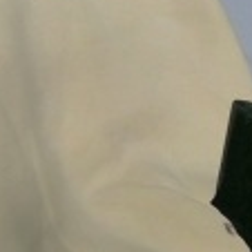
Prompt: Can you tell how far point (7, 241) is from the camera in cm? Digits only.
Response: 12.1

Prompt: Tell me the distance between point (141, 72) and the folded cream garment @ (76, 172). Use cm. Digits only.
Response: 4.7

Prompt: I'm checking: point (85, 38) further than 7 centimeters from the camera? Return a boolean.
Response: true

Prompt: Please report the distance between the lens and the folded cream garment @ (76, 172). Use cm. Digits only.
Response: 15.9

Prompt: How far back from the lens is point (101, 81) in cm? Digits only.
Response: 17.2

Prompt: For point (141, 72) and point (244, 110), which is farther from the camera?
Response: point (141, 72)

